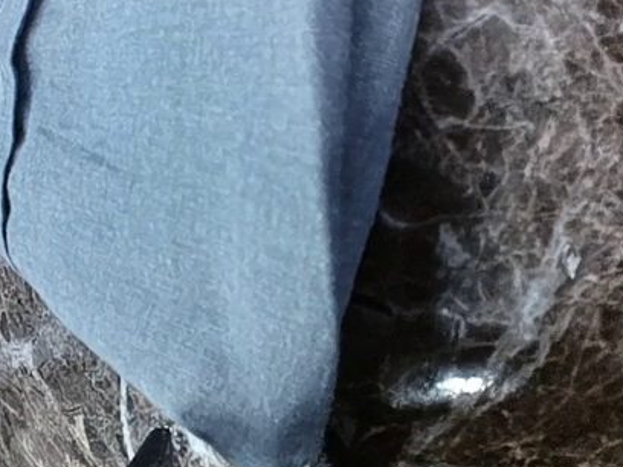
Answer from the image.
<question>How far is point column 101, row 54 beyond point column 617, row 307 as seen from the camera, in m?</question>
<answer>0.048 metres</answer>
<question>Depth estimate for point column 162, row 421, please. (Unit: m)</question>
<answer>0.139 metres</answer>
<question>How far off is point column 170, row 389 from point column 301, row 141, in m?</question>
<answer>0.063 metres</answer>
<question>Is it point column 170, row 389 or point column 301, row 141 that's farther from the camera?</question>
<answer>Point column 170, row 389</answer>
